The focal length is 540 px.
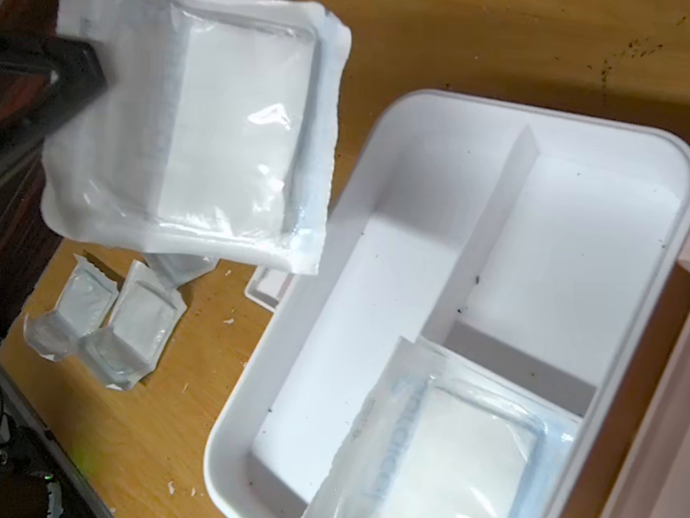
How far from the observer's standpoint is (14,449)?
53.3 cm

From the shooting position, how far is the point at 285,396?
28.4 cm

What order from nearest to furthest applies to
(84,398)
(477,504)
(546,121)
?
1. (477,504)
2. (546,121)
3. (84,398)

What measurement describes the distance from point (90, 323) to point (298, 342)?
1.207 ft

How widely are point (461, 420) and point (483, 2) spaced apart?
1.208ft

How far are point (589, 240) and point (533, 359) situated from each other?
0.170 ft

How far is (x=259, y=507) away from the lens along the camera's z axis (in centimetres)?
25.8

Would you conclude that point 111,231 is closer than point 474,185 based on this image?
Yes

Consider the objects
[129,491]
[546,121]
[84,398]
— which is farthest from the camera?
[84,398]

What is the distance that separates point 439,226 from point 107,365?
37.8 centimetres

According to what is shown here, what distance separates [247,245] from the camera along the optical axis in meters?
0.216

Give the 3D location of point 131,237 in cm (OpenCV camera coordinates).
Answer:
(-8.4, -0.7, 21.6)

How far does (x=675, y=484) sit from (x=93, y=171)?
0.750 ft

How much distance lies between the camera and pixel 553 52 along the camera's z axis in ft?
1.355

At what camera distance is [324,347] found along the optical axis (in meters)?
0.281

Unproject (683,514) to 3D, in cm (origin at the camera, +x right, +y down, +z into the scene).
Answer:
(10.8, 7.6, 16.4)

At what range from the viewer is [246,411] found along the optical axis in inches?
10.90

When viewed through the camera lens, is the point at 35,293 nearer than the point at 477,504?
No

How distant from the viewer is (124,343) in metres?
0.526

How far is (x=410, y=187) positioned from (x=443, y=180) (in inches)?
0.71

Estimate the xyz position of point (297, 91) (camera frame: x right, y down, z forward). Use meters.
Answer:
(-0.018, -0.058, 0.208)

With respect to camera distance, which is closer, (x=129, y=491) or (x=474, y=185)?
(x=474, y=185)

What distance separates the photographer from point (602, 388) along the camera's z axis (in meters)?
0.182
